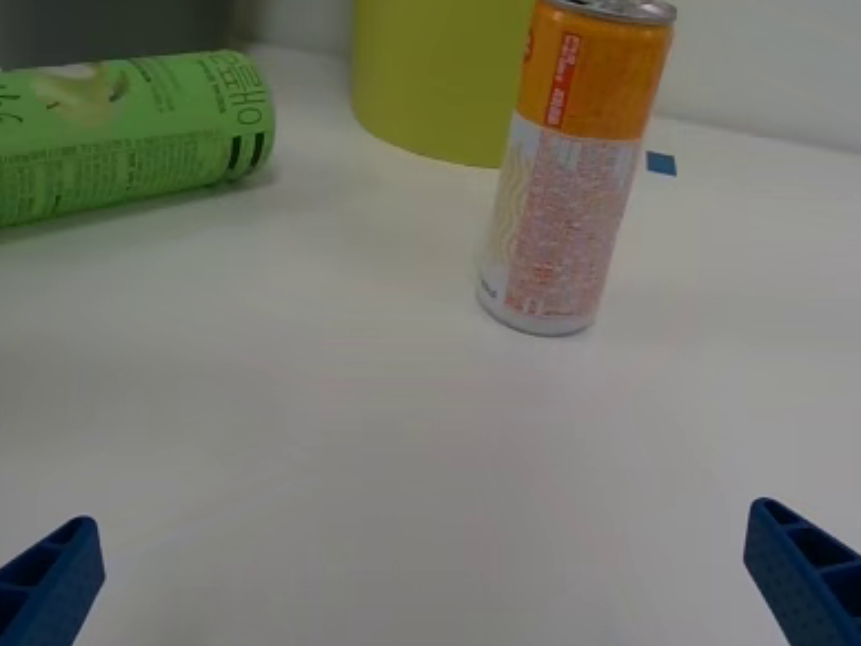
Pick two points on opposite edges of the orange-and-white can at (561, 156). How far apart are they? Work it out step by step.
Real span ≈ 4.9 cm
Edges: (507, 145), (633, 172)
Span in the image = √((633 - 507)² + (172 - 145)²) = 129 px
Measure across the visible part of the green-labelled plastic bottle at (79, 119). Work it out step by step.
Real span ≈ 6.2 cm
Edges: (74, 64), (89, 208)
Span in the image = √((89 - 74)² + (208 - 64)²) = 145 px
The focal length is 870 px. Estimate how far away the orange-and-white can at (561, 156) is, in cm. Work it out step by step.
Distance = focal length × real span / span in the image = 870 × 4.9 / 129 = 33.0 cm
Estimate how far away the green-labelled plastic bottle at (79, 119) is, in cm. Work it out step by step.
Distance = focal length × real span / span in the image = 870 × 6.2 / 145 = 37.2 cm
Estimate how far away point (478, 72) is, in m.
0.48
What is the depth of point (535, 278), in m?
0.35
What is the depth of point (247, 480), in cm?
26.7
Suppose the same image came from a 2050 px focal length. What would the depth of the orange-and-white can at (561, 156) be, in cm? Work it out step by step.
Distance = focal length × real span / span in the image = 2050 × 4.9 / 129 = 77.9 cm
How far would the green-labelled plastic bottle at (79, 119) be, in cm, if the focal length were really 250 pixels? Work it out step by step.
Distance = focal length × real span / span in the image = 250 × 6.2 / 145 = 10.7 cm
